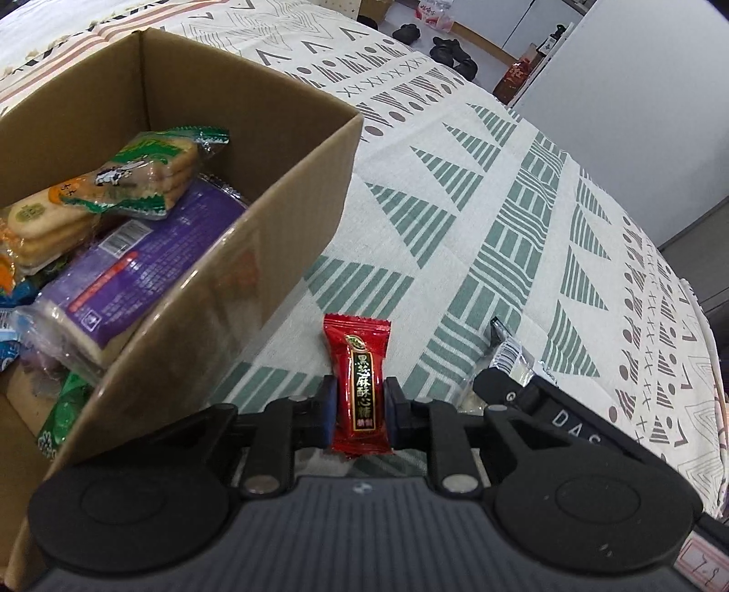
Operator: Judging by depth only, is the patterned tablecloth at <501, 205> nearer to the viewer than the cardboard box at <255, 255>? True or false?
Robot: false
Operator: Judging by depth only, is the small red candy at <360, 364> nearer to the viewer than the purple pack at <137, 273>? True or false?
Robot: false
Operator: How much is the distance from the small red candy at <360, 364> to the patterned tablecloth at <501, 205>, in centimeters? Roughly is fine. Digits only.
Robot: 23
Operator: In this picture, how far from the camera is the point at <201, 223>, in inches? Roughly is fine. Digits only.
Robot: 5
